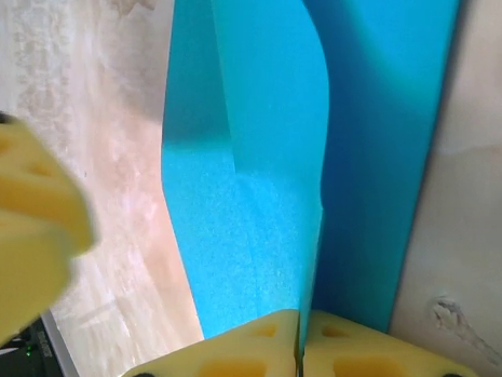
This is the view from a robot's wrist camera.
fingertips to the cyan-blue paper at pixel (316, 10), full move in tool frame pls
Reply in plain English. 0.3 centimetres right, 6.4 centimetres up and 2.0 centimetres forward, relative to the hand.
